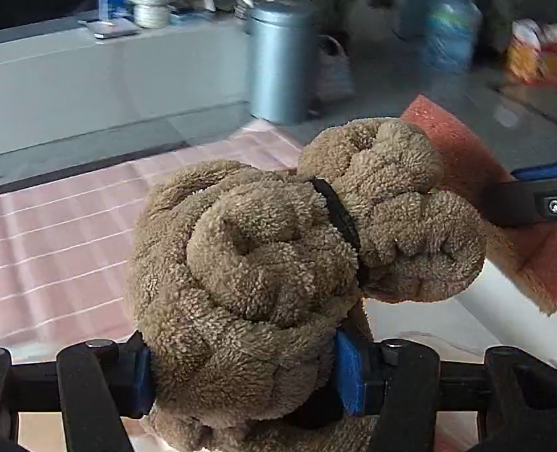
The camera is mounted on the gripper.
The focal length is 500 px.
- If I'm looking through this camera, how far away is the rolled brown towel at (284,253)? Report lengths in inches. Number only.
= 4.9
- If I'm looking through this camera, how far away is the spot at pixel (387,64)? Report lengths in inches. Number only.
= 90.3
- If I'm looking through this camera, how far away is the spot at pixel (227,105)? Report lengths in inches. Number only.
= 69.4
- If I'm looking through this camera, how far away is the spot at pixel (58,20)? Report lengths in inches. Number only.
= 58.3
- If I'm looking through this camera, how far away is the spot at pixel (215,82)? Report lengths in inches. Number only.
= 66.4
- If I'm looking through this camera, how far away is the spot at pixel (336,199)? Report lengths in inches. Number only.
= 5.5
